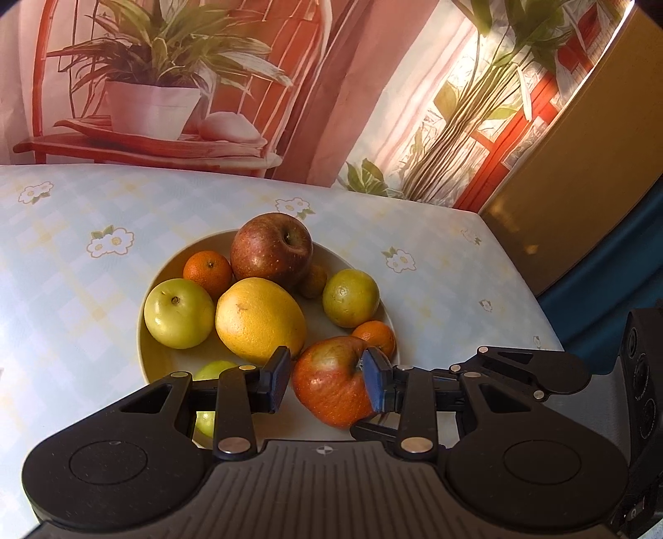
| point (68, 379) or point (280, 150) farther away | point (280, 150) |
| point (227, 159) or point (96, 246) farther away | point (227, 159) |
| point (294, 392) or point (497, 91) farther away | point (497, 91) |
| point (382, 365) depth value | 12cm |
